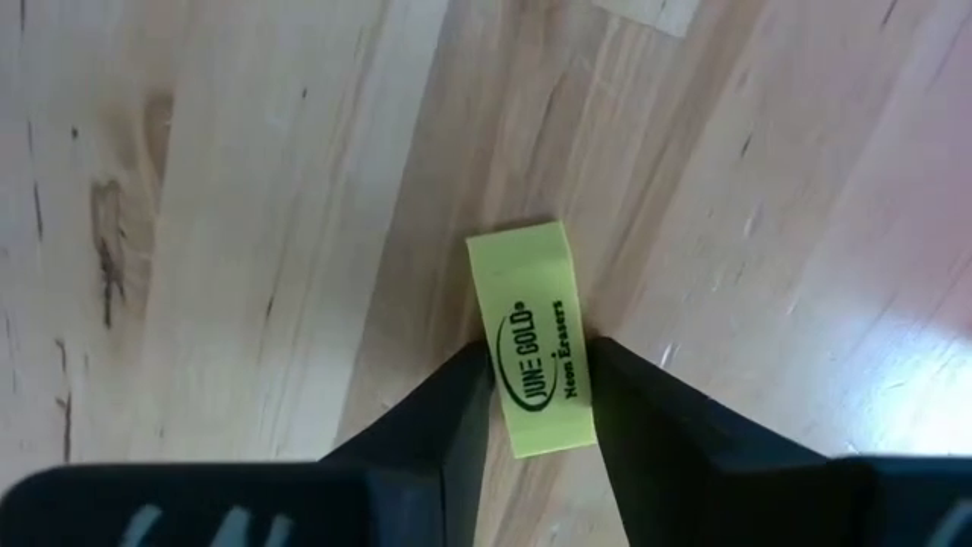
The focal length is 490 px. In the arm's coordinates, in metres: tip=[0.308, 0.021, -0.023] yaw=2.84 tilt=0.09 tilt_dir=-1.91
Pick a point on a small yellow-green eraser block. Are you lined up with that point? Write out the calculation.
Small yellow-green eraser block: pixel (530, 338)
Going straight down, the gripper lands at: (544, 358)
Offset right in the image ≈ -0.004 m
Offset up in the image ≈ 0.013 m
Image right, in the arm's axes = (cos(yaw), sin(yaw)) = (cos(2.84), sin(2.84)) = (-0.955, 0.297)
Image up, in the arm's axes = (-sin(yaw), cos(yaw)) = (-0.297, -0.955)
Move = offset right × image right + offset up × image up = -0.004 × (-0.955, 0.297) + 0.013 × (-0.297, -0.955) = (0.000, -0.014) m
New position = tip + move = (0.308, 0.021) + (0.000, -0.014) = (0.308, 0.007) m
Length of the move = √(0.000² + (-0.014)²) = 0.014 m
Lined up (within 0.02 m)? 0.014 < 0.02, so yes
